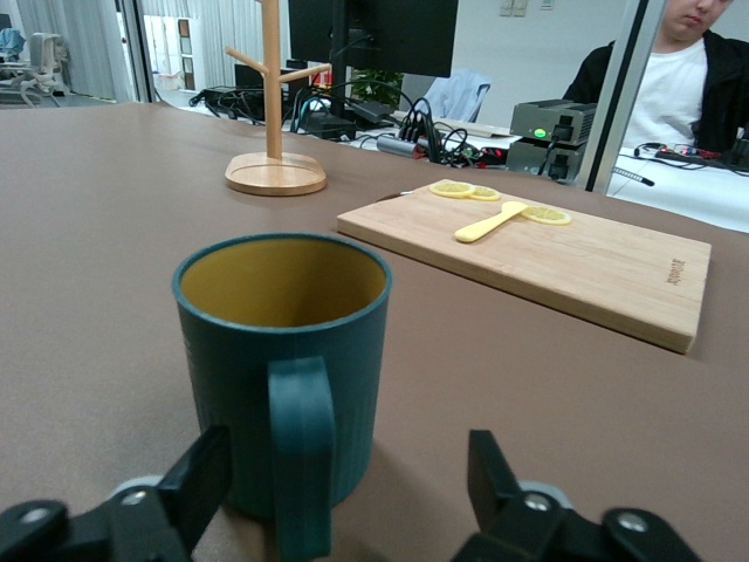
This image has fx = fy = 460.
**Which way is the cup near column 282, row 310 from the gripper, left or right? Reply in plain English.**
The cup? left.

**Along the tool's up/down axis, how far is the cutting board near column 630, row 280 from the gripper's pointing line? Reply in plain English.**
About 1.9 inches up.

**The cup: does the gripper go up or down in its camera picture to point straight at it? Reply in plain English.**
Up, toward the cup.

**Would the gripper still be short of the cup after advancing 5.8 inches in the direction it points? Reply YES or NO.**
NO.

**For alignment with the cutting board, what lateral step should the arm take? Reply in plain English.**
Roughly 8.9 inches to the right for the cutting board.

